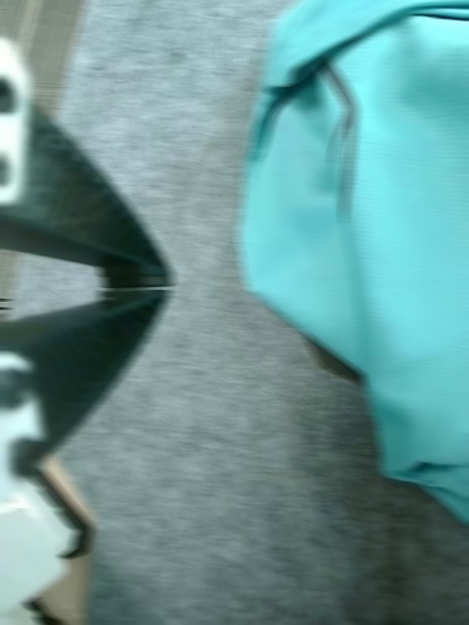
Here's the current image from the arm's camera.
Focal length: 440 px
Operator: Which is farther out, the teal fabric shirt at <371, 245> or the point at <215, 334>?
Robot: The point at <215, 334>.
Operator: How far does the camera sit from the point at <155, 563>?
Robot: 8.7 in.
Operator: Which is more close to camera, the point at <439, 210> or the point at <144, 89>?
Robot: The point at <439, 210>.
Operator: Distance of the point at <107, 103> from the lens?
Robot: 10.7 in.
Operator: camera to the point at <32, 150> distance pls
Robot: 3.2 in.
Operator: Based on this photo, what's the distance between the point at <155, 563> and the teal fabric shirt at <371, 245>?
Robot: 7.3 in.
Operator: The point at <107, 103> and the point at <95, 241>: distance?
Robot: 8.2 in.
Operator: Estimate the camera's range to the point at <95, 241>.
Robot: 3.9 in.
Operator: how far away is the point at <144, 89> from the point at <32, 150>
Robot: 8.3 in.
